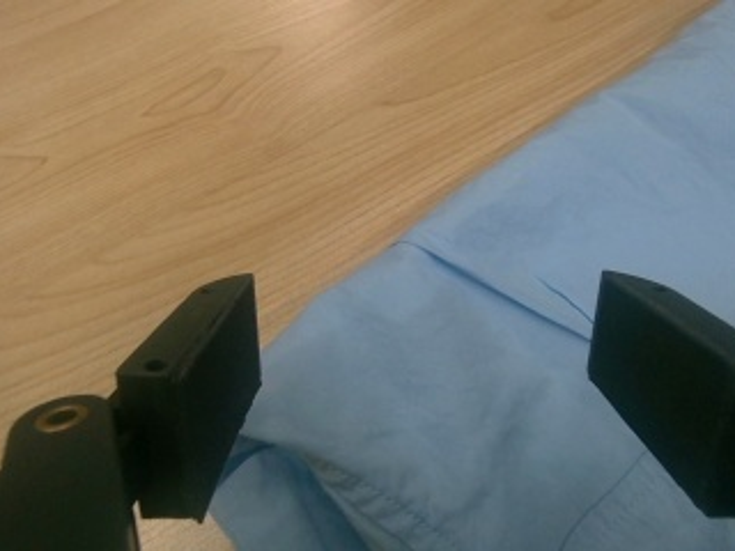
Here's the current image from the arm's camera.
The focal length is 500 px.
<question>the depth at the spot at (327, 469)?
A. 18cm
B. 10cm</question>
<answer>B</answer>
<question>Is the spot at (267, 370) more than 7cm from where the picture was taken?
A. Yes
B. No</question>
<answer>A</answer>
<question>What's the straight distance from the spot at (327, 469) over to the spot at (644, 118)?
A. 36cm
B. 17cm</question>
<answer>B</answer>
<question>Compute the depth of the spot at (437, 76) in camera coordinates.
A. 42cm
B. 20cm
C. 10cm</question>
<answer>B</answer>
